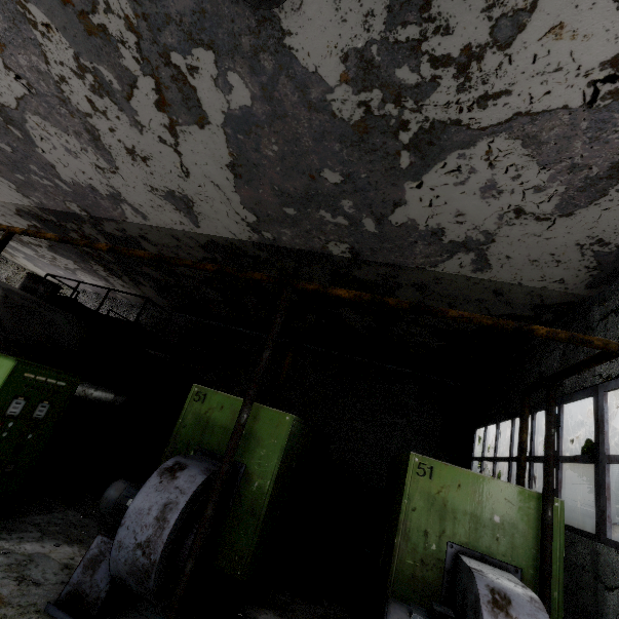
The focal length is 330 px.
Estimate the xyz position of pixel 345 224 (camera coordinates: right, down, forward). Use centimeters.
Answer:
(74, -178, 685)

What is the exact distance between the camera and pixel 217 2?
378cm

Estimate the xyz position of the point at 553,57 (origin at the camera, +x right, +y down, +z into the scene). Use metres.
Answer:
(2.49, -2.57, 3.36)

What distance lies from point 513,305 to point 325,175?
214 inches

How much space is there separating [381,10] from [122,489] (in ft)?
22.3

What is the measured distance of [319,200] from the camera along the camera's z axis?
21.0 feet

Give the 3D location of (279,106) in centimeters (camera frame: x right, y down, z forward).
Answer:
(-44, -297, 477)

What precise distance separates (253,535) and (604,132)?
7044mm

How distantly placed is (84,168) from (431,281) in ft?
28.9

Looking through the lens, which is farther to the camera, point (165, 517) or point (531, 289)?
point (531, 289)

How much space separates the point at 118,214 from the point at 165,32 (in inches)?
256

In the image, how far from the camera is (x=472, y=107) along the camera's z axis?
13.2 feet

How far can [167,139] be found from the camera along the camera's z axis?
239 inches

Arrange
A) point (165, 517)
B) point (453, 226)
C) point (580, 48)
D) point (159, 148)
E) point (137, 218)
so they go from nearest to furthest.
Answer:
1. point (580, 48)
2. point (165, 517)
3. point (453, 226)
4. point (159, 148)
5. point (137, 218)

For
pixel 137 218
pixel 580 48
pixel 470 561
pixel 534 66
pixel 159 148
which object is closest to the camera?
pixel 580 48

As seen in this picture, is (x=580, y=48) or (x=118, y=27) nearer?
(x=580, y=48)

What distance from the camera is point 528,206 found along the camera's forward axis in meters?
5.12

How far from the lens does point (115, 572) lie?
12.8ft

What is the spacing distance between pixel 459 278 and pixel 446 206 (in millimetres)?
2354

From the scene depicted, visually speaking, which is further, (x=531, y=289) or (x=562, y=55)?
(x=531, y=289)

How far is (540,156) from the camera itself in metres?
4.34

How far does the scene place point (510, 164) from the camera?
4.56m

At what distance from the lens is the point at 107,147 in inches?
269
